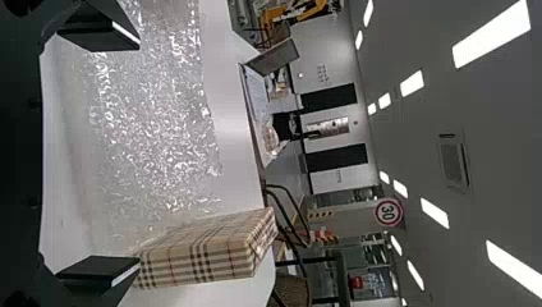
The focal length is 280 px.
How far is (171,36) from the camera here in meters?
0.34

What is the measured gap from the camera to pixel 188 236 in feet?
0.80

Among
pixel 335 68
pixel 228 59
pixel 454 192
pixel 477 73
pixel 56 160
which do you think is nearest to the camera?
pixel 56 160

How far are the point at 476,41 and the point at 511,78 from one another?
0.61 meters

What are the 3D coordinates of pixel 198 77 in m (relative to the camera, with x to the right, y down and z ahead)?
(-0.104, -0.102, 0.378)

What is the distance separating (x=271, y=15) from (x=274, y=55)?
16.646 ft

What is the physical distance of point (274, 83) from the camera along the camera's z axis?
73.39 inches

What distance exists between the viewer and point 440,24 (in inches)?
140.52

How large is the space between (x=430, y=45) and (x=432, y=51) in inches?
4.21

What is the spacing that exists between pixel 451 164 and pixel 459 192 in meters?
0.39

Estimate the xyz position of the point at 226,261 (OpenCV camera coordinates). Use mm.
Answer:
(-36, 82, 207)

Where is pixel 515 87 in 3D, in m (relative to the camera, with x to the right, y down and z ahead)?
(2.157, -0.580, 2.464)

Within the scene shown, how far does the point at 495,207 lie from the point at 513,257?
1.681ft

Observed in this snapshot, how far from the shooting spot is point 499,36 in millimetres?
2539

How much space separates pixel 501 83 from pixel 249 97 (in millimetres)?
2729

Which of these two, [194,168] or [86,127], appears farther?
[194,168]

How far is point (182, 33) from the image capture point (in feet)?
1.17

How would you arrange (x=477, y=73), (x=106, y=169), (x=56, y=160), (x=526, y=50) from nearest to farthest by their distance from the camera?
(x=56, y=160), (x=106, y=169), (x=526, y=50), (x=477, y=73)

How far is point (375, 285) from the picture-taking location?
7.46 meters

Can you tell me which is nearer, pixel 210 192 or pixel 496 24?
pixel 210 192

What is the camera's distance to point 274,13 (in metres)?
5.71

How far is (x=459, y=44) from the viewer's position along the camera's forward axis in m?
3.14

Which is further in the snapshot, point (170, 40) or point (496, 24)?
point (496, 24)
